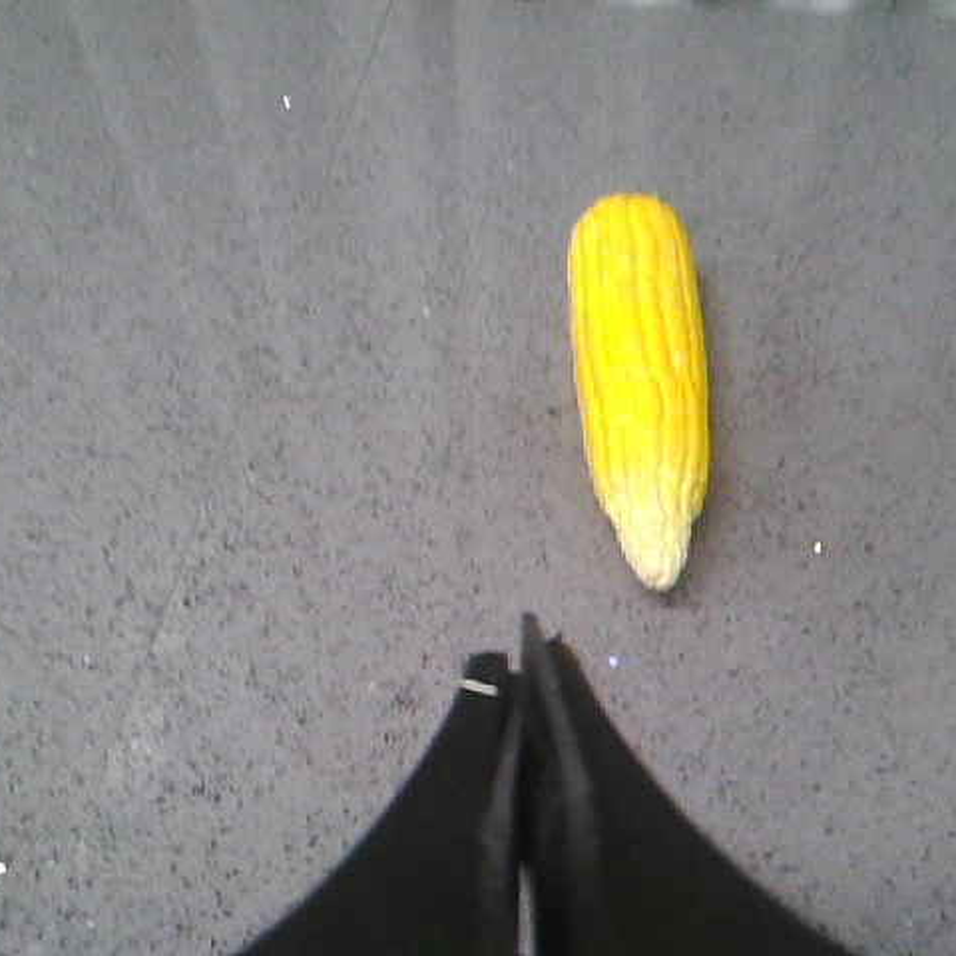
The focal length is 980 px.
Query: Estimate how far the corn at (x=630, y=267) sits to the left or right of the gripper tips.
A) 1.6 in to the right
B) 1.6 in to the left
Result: A
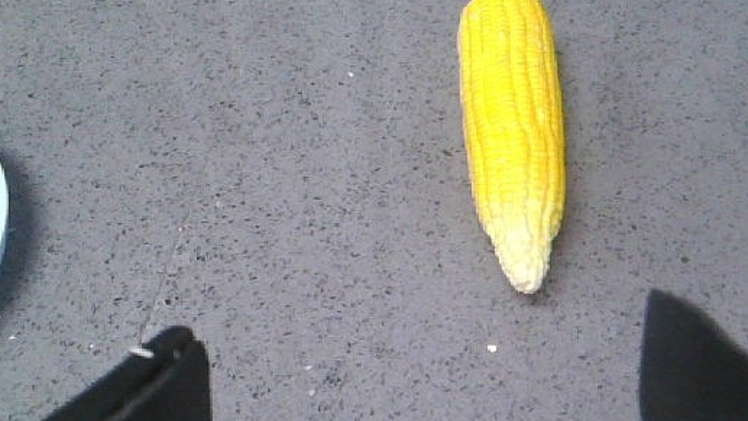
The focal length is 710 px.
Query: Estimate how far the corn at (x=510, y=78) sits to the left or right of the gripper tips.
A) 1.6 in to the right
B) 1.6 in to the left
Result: A
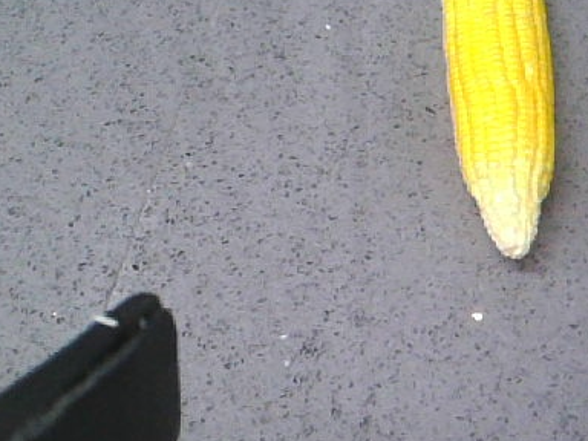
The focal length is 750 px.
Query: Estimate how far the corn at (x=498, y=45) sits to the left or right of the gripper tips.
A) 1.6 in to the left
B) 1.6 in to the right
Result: B
